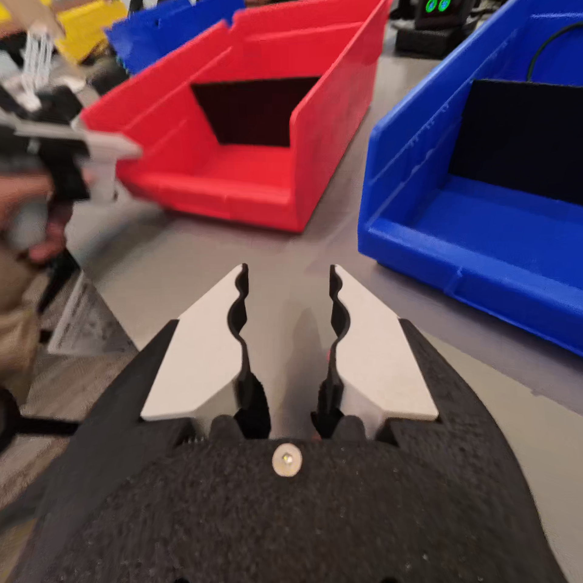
Operator: How far off is the spot at (32, 114) from whoever took this picture (millimetres)? Number only.
Robot: 437
Operator: Am I right that the spot at (381, 113) is closer to the camera than the spot at (489, 354), or not? Yes or no?
Robot: no
Operator: How far into the scene is the spot at (479, 405), counting from the camera (millimetres)? Number only.
Robot: 63
Operator: How distant is the spot at (57, 136) from the spot at (513, 113) (millimetres)? Number only.
Robot: 347
Operator: Let me know the depth of the spot at (446, 203). In millimetres, please. Number only.
Robot: 224
